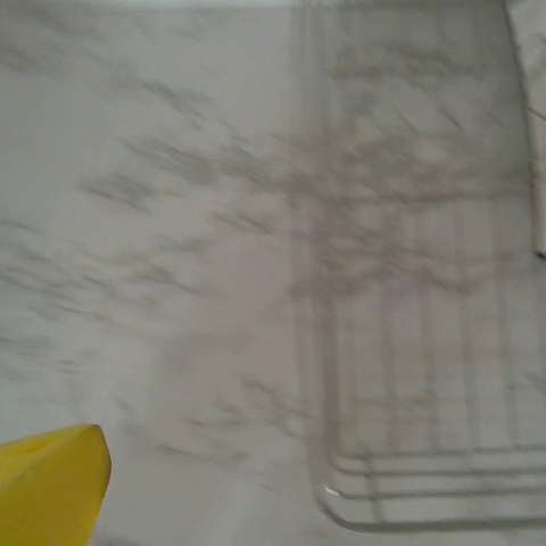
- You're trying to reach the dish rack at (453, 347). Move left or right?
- Right
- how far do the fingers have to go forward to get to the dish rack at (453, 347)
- 236 mm
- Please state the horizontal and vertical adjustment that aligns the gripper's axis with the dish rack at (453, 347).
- Right 99 mm; down 131 mm
